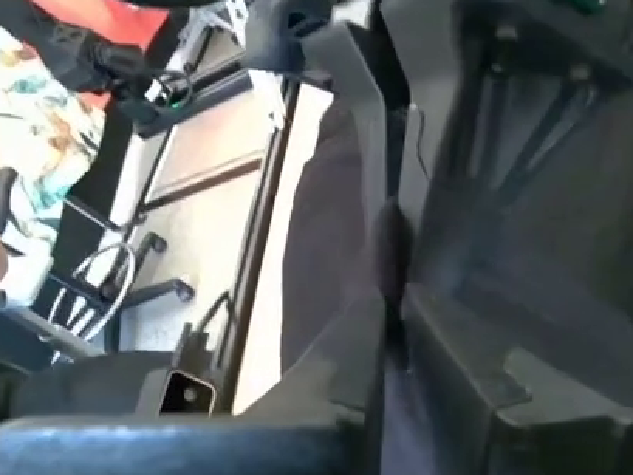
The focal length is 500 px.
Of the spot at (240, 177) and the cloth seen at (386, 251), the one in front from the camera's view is the cloth seen at (386, 251).
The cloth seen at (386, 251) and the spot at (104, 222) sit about 2613 mm from each other.
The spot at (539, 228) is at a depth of 294 mm.
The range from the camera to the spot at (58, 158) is 2369 mm.
